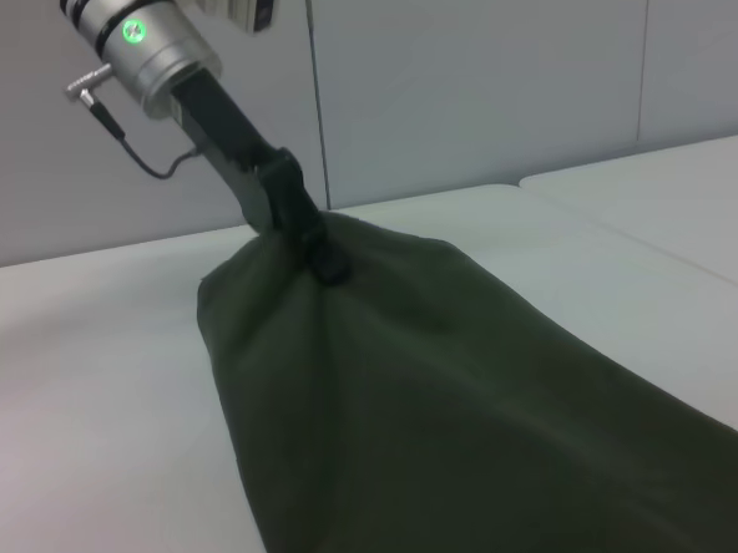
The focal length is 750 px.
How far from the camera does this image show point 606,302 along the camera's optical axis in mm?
545

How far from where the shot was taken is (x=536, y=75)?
82.8 cm

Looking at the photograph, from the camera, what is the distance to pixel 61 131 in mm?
687

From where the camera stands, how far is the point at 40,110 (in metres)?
0.675

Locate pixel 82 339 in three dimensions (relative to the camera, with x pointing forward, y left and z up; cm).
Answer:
(55.8, 20.8, -4.6)

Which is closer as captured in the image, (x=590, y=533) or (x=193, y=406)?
(x=590, y=533)

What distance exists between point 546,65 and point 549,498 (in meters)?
0.605

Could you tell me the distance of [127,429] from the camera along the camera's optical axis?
0.447 meters

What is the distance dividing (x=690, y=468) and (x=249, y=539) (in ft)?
0.673

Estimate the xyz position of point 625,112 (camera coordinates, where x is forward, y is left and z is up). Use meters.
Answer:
(0.887, -0.301, 0.192)

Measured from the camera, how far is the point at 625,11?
837 mm

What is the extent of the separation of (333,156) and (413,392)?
0.414 m

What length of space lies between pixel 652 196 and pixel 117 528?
0.595 m

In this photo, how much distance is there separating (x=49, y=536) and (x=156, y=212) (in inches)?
16.61

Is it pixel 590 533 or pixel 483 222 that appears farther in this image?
pixel 483 222

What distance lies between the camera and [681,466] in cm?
34.6

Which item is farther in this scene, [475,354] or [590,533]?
[475,354]

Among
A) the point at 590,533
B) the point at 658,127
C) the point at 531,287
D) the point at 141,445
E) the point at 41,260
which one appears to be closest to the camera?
the point at 590,533

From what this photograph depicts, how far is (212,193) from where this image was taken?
0.754 meters

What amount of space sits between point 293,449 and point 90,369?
187mm

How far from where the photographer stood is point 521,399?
1.350 feet

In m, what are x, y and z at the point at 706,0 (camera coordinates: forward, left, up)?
(0.866, -0.386, 0.316)

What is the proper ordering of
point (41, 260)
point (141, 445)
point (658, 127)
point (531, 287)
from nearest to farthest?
point (141, 445)
point (531, 287)
point (41, 260)
point (658, 127)
